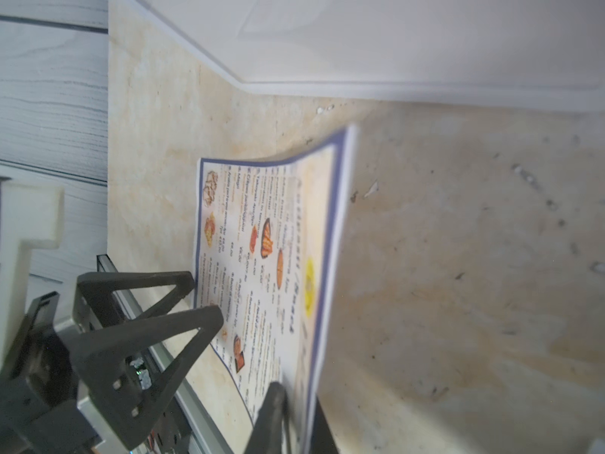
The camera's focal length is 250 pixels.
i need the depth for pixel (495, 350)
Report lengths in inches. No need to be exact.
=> 3
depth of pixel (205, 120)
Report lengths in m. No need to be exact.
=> 0.20
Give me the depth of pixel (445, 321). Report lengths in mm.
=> 91
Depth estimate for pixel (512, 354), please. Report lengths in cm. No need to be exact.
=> 8
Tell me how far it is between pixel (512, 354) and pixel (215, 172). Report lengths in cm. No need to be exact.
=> 18
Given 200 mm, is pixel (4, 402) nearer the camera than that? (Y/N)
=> Y
